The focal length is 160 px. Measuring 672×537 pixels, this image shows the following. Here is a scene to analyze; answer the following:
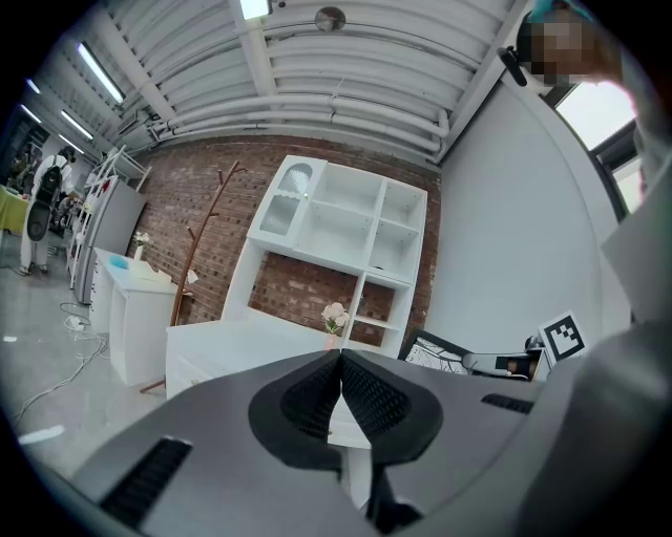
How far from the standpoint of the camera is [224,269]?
114.0 cm

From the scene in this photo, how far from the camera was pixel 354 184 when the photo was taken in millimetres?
1064

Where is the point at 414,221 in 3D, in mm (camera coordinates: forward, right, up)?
(1004, 513, 334)

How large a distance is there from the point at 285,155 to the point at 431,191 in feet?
4.857

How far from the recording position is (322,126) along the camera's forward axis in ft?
4.159

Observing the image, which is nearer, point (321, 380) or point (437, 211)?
point (321, 380)

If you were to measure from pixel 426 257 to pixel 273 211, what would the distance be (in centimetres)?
117.7

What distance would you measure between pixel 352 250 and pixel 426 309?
0.741m

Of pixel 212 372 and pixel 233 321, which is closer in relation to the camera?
pixel 212 372

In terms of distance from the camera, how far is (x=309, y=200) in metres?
0.889

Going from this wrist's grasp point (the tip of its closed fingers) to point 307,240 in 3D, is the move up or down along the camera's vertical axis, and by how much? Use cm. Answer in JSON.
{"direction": "up", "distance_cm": 25.5}

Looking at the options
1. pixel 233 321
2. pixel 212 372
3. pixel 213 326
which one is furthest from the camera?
pixel 233 321

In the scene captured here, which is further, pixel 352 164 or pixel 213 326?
pixel 352 164

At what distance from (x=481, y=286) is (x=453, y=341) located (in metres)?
0.356

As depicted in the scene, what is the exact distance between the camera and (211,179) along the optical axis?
1294mm

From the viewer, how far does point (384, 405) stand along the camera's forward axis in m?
0.062

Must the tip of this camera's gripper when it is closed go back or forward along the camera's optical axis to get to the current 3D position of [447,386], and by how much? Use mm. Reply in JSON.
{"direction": "back", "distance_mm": 56}

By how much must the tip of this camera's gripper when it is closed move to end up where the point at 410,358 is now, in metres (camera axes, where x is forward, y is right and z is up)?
(0.171, 0.134, -0.124)

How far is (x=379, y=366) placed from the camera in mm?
78

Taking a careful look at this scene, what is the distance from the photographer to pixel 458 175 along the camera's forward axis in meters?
1.056

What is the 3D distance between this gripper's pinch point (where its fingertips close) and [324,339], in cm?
97.7

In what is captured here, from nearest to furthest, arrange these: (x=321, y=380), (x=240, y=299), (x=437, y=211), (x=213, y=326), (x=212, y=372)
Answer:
(x=321, y=380) < (x=212, y=372) < (x=213, y=326) < (x=240, y=299) < (x=437, y=211)

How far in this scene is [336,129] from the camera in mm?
1256

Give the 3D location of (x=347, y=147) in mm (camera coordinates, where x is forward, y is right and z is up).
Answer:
(1381, 79, 1259)

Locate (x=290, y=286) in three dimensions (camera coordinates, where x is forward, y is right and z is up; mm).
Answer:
(1131, -358, -121)

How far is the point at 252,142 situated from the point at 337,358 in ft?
7.345

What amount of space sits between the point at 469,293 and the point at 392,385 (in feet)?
3.338
